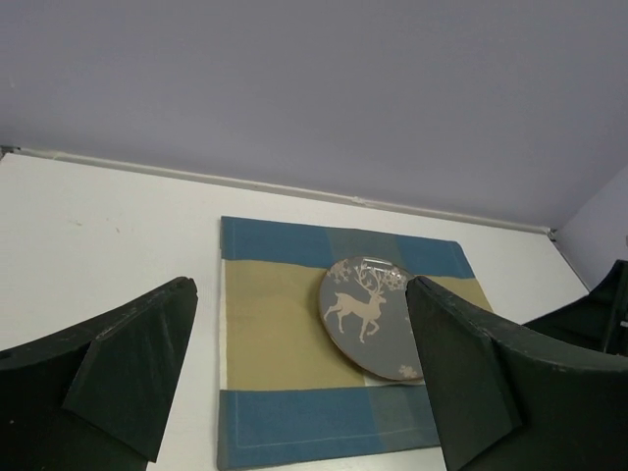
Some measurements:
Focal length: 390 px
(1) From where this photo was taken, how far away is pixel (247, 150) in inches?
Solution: About 26.7 in.
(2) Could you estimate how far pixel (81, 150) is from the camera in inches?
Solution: About 25.0 in.
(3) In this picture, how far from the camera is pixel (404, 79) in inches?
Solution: About 24.3 in.
